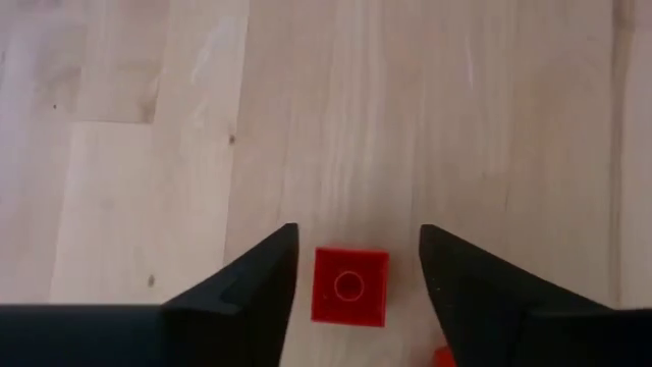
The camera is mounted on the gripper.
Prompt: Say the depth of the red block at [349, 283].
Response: Estimated at 6 inches.

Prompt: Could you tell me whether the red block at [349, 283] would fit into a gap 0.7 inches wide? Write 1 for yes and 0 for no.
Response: 0

